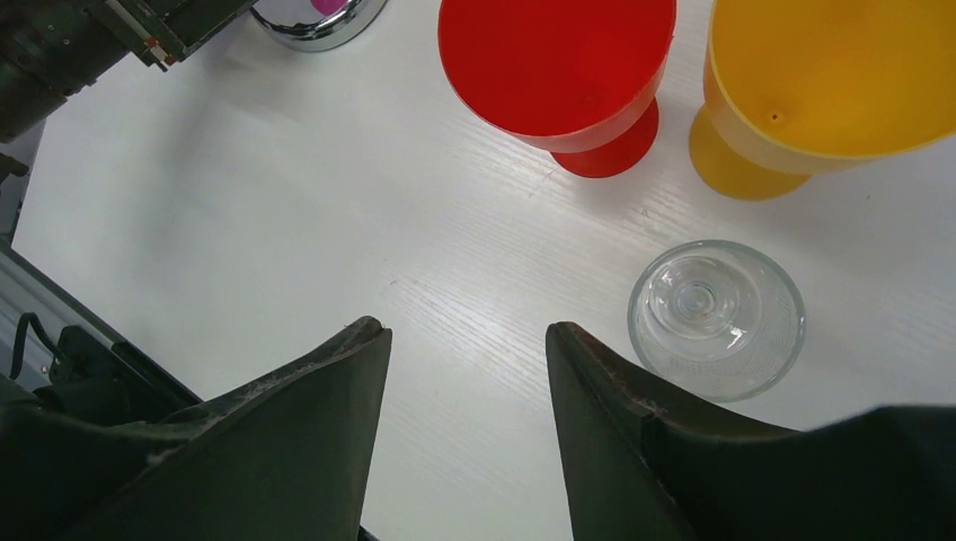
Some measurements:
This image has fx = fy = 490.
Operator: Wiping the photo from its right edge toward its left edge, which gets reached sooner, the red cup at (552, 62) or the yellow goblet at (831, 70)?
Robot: the yellow goblet
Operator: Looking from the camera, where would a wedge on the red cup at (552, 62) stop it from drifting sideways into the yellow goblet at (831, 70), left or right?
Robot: right
